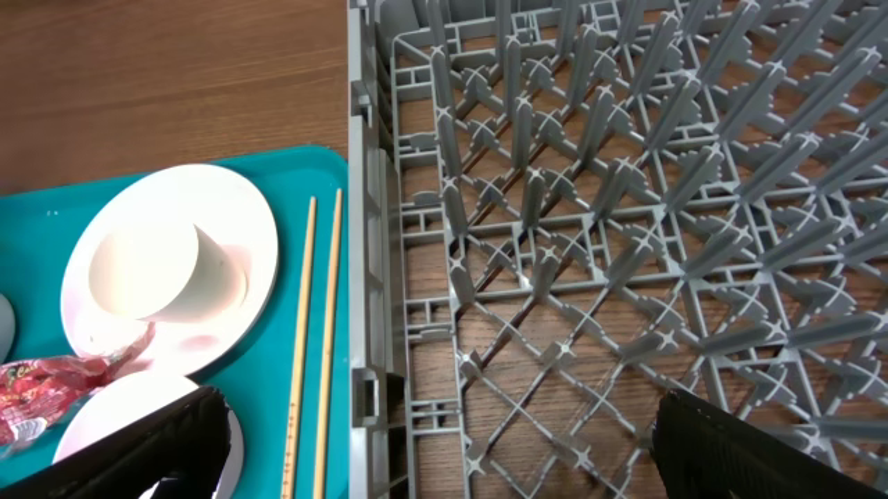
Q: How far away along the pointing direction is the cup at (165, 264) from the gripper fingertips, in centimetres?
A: 18.5 centimetres from the fingertips.
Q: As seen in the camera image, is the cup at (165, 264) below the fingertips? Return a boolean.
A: False.
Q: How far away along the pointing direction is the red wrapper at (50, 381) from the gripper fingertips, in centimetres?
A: 18.8 centimetres from the fingertips.
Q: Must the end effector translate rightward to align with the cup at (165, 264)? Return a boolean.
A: false
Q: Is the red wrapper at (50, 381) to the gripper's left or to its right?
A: Hmm, left.
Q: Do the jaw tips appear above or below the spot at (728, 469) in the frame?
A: The jaw tips appear above the spot at (728, 469) in the frame.
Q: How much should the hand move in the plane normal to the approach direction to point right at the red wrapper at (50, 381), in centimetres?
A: The gripper should go 29.3 centimetres to the left and 15.9 centimetres down.
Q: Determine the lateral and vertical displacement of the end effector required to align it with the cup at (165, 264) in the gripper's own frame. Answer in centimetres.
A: To line the gripper up with the cup at (165, 264) in its own frame, it should move 17.8 centimetres to the left and 5.8 centimetres down.
